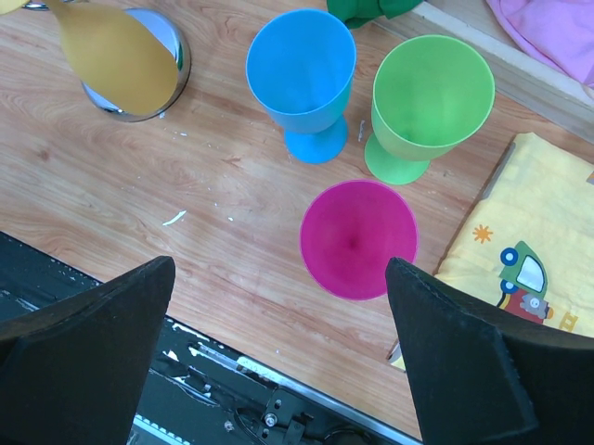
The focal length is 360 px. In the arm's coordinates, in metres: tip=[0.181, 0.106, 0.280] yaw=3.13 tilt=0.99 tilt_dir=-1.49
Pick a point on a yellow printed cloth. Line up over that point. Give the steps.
Yellow printed cloth: pixel (521, 254)
Spot straight below the gripper: (304, 264)
Gap right in the image ~ 0.213 m
Gap up in the image ~ 0.010 m
Image right, in the arm's axes = (cos(yaw), sin(yaw)) = (cos(3.13), sin(3.13)) = (-1.000, 0.012)
Image up, in the arm's axes = (-sin(yaw), cos(yaw)) = (-0.012, -1.000)
Move = gap right * image right + gap up * image up = 0.213 * (-1.000, 0.012) + 0.010 * (-0.012, -1.000) = (-0.213, -0.007) m
Target = tip + move = (0.181, 0.106) + (-0.213, -0.007) = (-0.032, 0.099) m
Length of the move = sqrt((-0.213)**2 + (-0.007)**2) = 0.213 m
Lined up before moving (within 0.02 m)? 0.213 >= 0.02, so no
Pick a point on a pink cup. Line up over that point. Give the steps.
Pink cup: pixel (359, 224)
Spot straight below the gripper: (304, 264)
Gap right in the image ~ 0.043 m
Gap up in the image ~ 0.035 m
Image right, in the arm's axes = (cos(yaw), sin(yaw)) = (cos(3.13), sin(3.13)) = (-1.000, 0.012)
Image up, in the arm's axes = (-sin(yaw), cos(yaw)) = (-0.012, -1.000)
Move = gap right * image right + gap up * image up = 0.043 * (-1.000, 0.012) + 0.035 * (-0.012, -1.000) = (-0.043, -0.034) m
Target = tip + move = (0.181, 0.106) + (-0.043, -0.034) = (0.138, 0.072) m
Length of the move = sqrt((-0.043)**2 + (-0.034)**2) = 0.055 m
Lined up before moving (within 0.02 m)? 0.055 >= 0.02, so no
